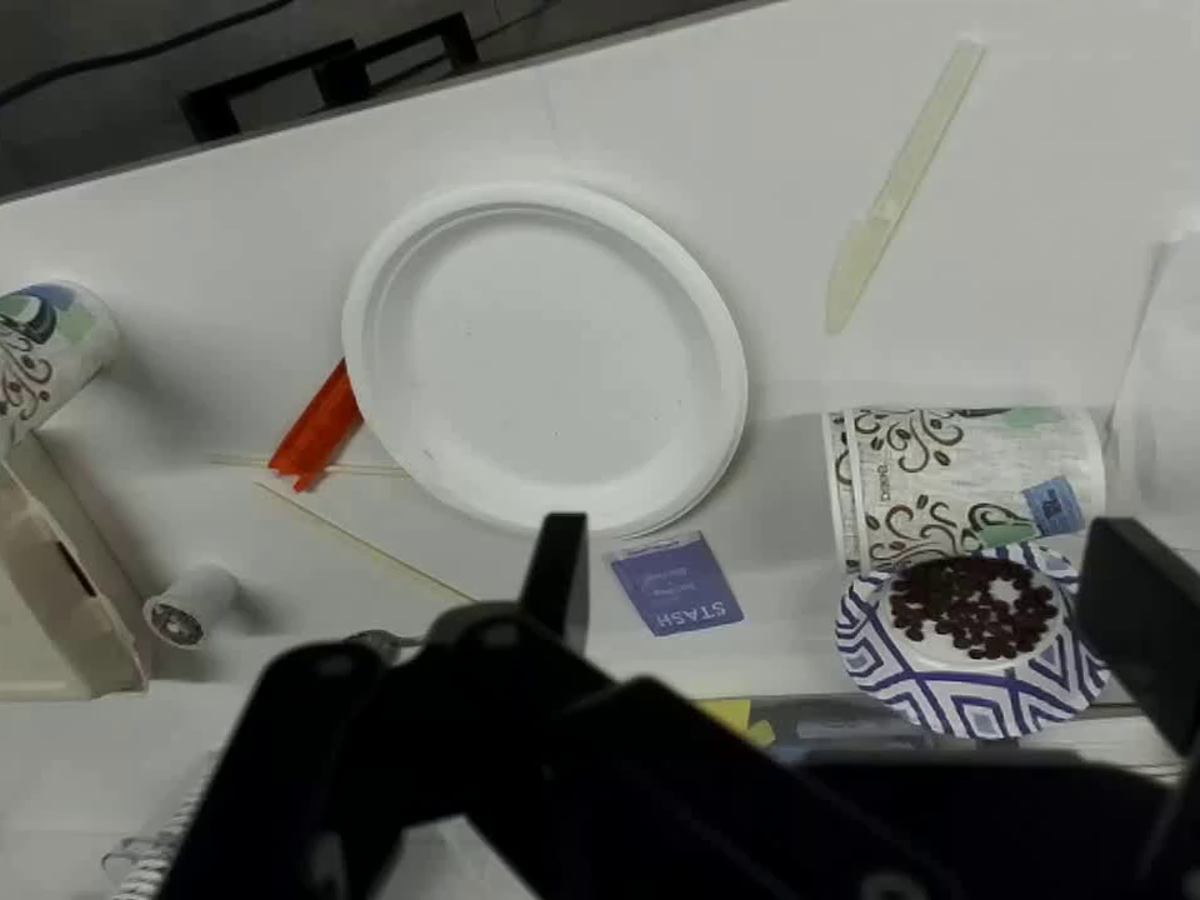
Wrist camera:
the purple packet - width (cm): 6.5
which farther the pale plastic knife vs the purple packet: purple packet
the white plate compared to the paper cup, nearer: paper cup
